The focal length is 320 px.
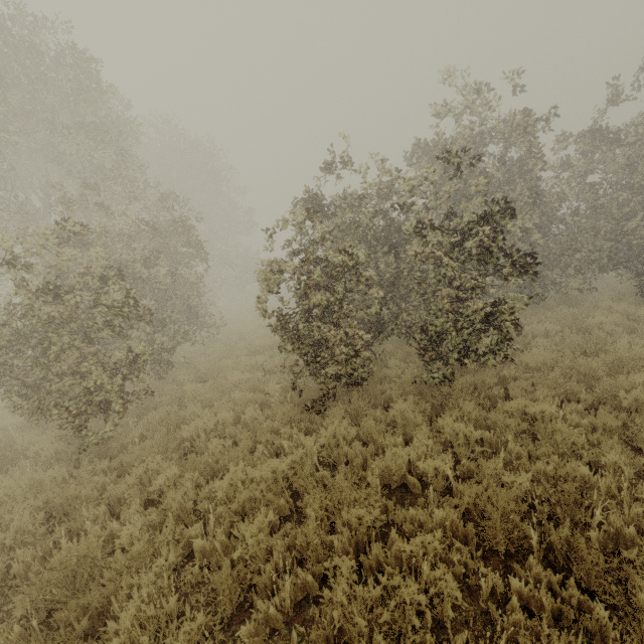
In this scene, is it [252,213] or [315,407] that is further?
[252,213]

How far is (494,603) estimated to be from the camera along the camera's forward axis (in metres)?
2.97

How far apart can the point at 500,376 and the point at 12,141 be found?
596 inches

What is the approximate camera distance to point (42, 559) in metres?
4.11

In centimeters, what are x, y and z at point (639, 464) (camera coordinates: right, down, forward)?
(390, 175, 396)

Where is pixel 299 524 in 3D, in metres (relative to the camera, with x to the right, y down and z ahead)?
(-0.30, 2.66, 4.22)

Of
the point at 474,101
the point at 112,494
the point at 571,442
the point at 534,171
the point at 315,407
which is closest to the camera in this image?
the point at 571,442

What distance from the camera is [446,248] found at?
18.8 feet

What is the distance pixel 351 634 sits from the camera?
9.08 feet

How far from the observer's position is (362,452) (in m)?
5.11

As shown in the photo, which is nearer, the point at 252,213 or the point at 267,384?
the point at 267,384

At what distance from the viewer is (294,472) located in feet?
17.1

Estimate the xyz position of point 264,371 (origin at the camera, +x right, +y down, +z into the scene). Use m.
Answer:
(-1.78, 1.54, 9.93)

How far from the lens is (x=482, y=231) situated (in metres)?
5.06

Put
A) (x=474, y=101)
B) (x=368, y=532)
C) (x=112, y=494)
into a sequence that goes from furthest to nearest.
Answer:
1. (x=474, y=101)
2. (x=112, y=494)
3. (x=368, y=532)

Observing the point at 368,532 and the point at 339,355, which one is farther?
the point at 339,355

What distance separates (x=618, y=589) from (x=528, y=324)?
8.73 m

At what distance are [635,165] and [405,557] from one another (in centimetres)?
1321

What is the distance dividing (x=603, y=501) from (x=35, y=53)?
1619 cm

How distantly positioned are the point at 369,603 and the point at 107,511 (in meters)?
4.17

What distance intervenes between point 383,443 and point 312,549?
6.84 ft

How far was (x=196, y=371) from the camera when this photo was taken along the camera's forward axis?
1127cm

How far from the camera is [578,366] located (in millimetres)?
6328
